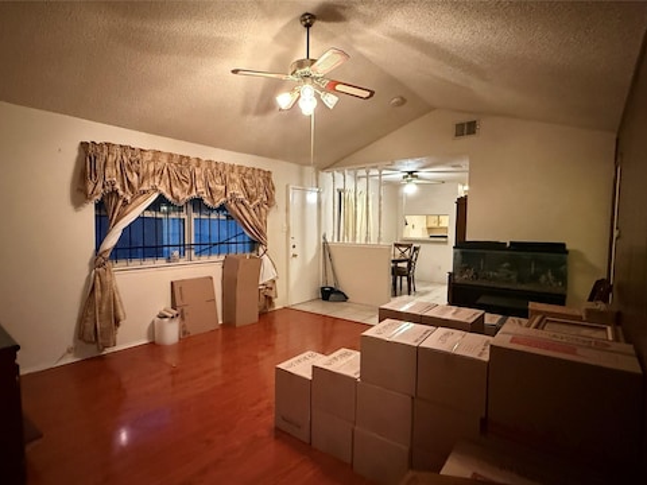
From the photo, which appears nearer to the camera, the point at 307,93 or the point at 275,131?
the point at 307,93

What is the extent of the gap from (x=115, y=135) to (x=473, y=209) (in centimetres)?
432

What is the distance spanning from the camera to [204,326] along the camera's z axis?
164 inches

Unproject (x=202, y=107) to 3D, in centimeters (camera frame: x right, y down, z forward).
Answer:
(-126, -140, 346)

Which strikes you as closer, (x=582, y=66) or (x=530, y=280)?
(x=582, y=66)

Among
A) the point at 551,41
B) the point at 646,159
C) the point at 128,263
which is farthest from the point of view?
the point at 128,263

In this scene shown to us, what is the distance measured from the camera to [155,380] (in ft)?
9.42

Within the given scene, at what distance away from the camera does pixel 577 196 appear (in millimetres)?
4003

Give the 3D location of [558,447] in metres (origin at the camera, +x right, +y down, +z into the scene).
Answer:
(0.85, 0.75, 1.30)

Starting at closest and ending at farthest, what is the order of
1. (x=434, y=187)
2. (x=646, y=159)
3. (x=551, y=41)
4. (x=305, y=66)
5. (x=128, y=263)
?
(x=646, y=159) → (x=551, y=41) → (x=305, y=66) → (x=128, y=263) → (x=434, y=187)

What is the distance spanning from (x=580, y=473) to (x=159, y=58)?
3488mm

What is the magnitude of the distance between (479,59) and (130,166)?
331 cm

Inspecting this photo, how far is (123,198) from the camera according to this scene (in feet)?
11.0

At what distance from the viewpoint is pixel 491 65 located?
2745mm

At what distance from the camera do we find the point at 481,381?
60.0 inches

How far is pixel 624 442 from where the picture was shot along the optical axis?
1.21 m

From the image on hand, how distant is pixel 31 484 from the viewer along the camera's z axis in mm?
1698

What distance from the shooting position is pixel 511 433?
56.0 inches

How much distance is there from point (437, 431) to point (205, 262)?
11.4 feet

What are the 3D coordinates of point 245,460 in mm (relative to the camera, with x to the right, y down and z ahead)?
(-458, 1263, 1955)

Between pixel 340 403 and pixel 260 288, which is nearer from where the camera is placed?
pixel 340 403

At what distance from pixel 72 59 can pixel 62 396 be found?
2601 millimetres

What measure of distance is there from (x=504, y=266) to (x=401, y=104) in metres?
2.38
